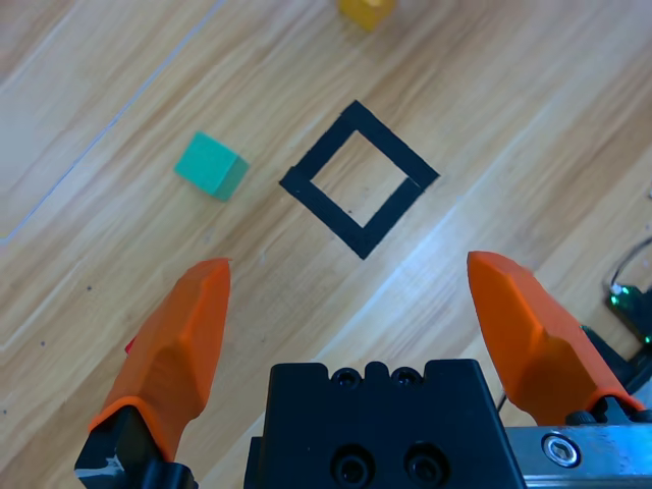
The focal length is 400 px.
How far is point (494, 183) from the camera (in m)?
0.354
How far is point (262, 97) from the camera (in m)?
0.364
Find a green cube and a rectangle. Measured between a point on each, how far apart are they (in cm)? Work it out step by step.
Green cube: at (211, 165), depth ≈ 32.3 cm
Rectangle: at (396, 141), depth ≈ 35.8 cm
Offset across the image ≈ 15.9 cm
Depth offset = 35.8 − 32.3 = 3.5 cm
Distance = √(offset across the image² + depth offset²) = √(15.9² + 3.5²) = 16.3 cm
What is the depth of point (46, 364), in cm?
36.7
